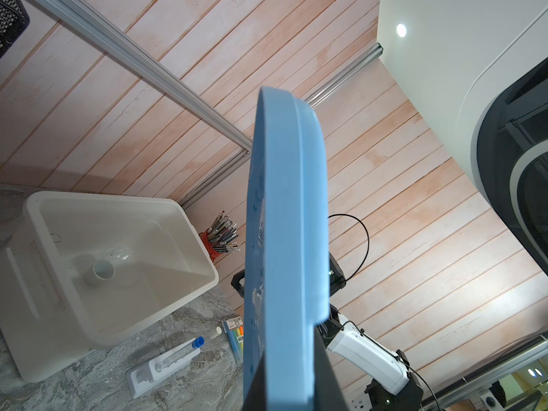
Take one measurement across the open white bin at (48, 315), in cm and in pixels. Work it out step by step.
True span ~ 23.5 cm
Edges: (56, 191), (126, 339)
Span in pixels = sqrt((126 - 56)**2 + (339 - 191)**2) = 164 px
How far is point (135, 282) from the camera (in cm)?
59.6
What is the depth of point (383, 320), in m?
0.861
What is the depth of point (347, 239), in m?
0.902
